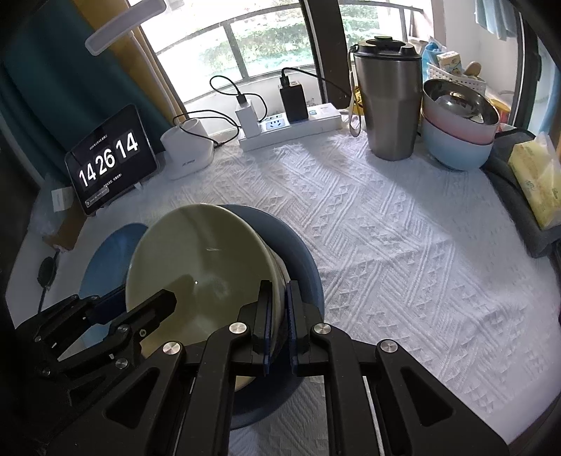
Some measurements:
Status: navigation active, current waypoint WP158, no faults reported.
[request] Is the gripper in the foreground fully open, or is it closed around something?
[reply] Closed around a bowl
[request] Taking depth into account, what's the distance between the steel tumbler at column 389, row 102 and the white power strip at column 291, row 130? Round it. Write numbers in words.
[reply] eighteen centimetres
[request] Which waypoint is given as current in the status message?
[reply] The current waypoint is WP158.
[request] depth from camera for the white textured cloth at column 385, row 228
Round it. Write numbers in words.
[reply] twenty-one centimetres
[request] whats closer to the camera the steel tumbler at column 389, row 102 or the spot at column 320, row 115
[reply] the steel tumbler at column 389, row 102
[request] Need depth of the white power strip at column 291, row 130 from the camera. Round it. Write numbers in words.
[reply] thirty-four centimetres
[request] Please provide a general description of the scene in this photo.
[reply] A black robotic gripper holds a pale bowl above a table covered with a white textured cloth, with darker blue dishware close by. Towards the back are a digital clock, a power strip with cables plugged in, a metal tumbler and a stack of bowls. A window and dark teal curtains are visible behind the table.
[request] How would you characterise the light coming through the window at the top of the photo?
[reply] Bright daylight
